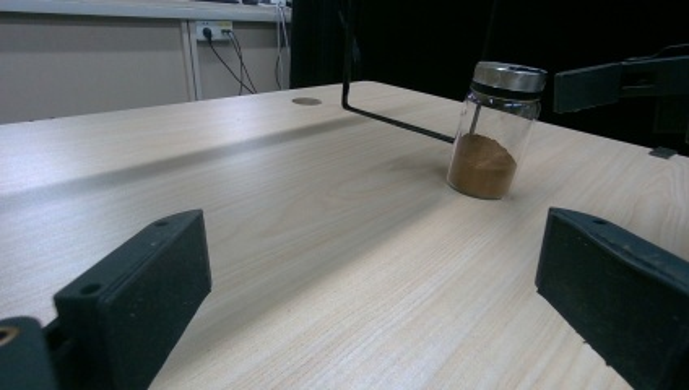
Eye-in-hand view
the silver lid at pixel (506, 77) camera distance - 10.3 inches
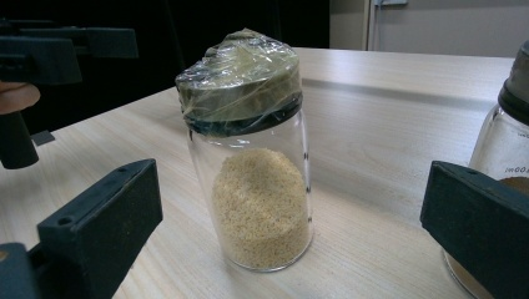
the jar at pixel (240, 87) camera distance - 3.9 inches
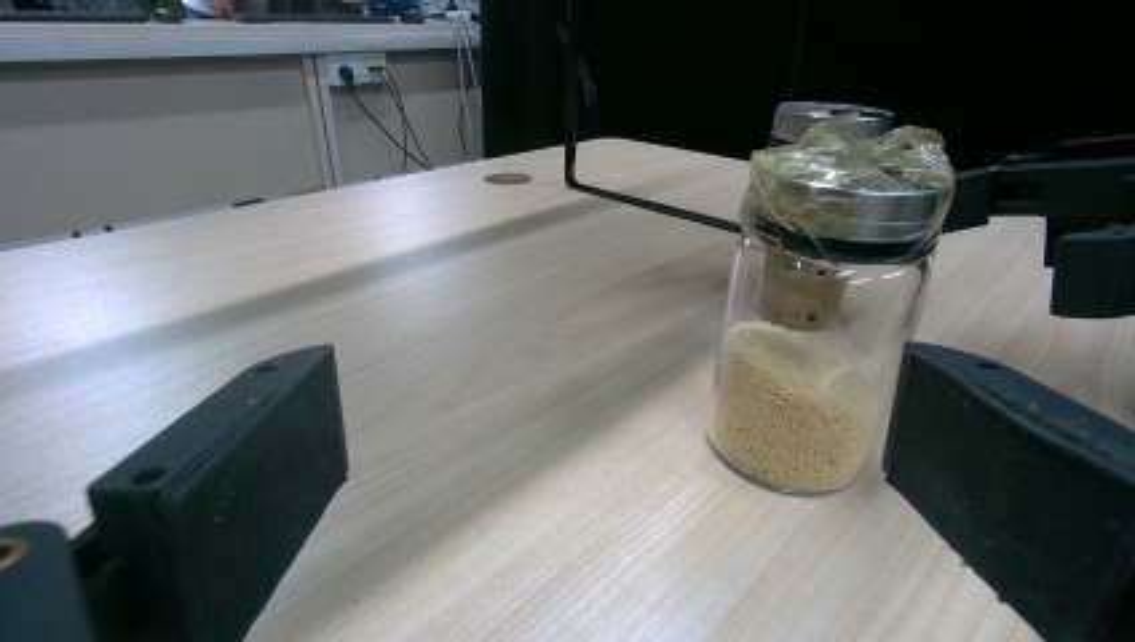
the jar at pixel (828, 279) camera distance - 6.5 inches
